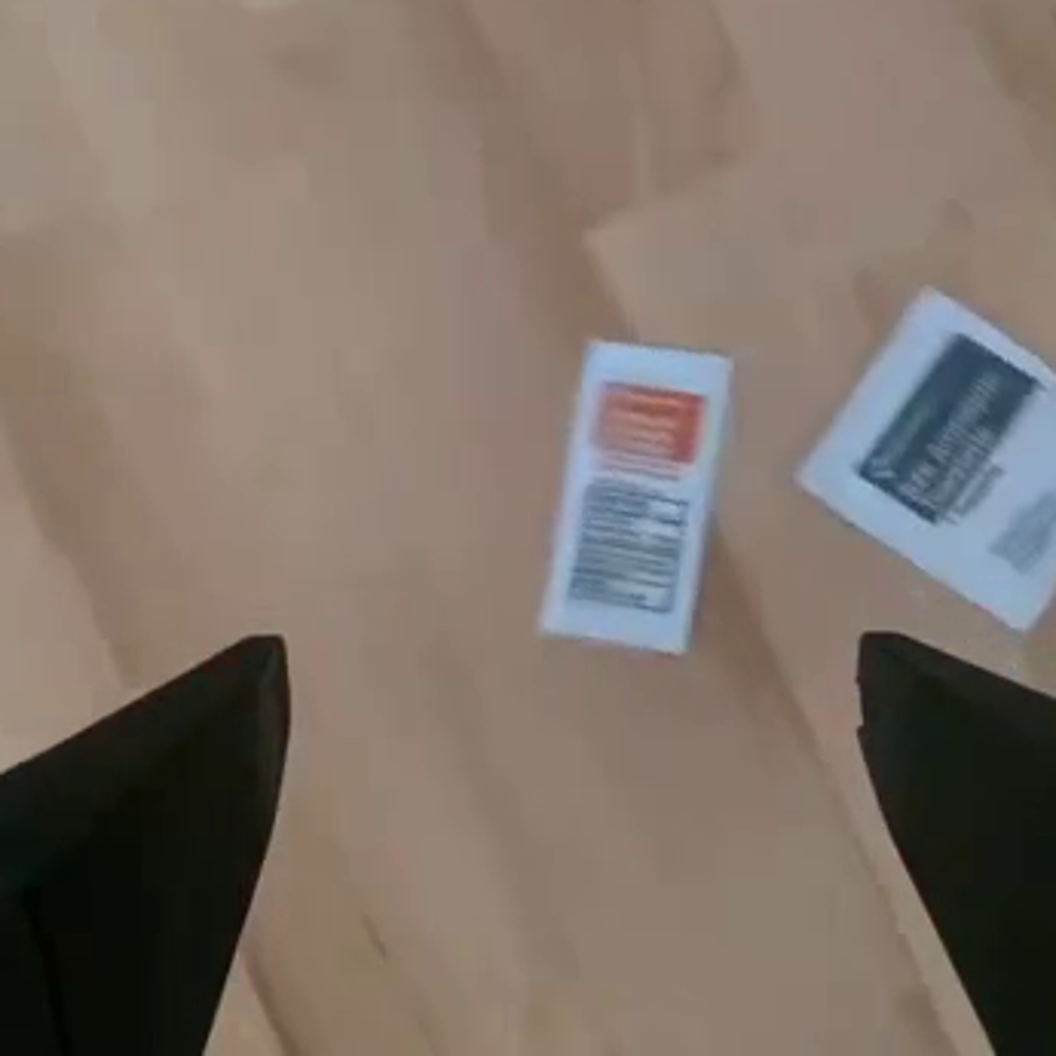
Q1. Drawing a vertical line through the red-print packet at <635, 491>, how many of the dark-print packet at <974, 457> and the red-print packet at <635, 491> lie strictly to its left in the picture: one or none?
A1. None.

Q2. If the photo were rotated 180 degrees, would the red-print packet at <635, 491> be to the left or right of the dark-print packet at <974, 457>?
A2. Right.

